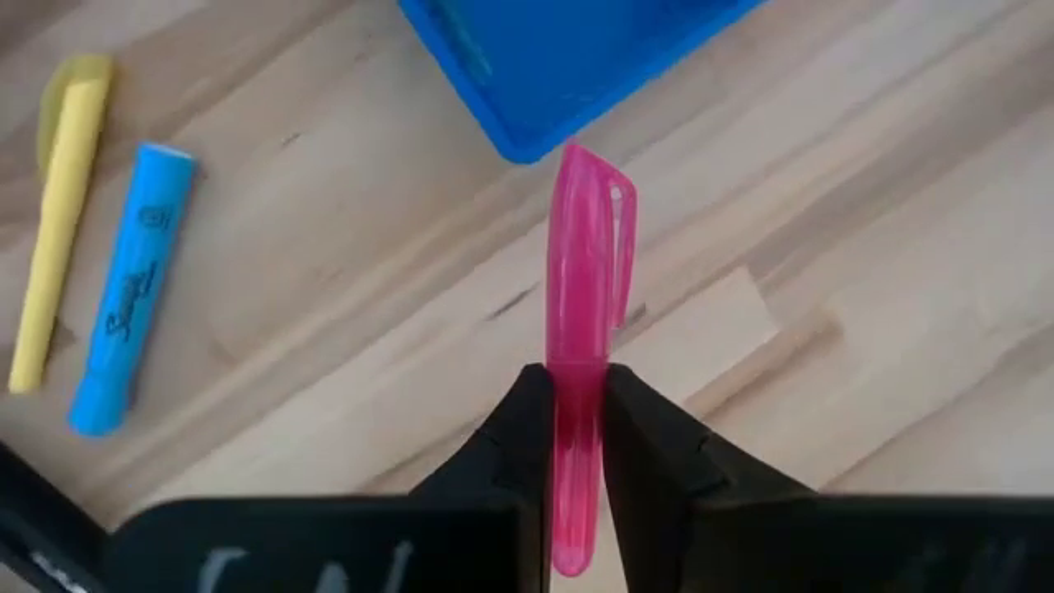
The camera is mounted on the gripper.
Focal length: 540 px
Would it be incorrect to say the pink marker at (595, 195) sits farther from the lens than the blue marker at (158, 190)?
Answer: yes
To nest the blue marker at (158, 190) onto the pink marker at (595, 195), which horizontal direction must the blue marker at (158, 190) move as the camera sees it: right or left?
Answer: right
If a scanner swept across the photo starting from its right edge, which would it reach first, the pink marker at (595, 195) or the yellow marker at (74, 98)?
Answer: the pink marker
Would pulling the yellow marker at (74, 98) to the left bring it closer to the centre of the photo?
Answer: no
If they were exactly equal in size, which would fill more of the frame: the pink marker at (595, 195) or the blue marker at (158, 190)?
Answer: the pink marker
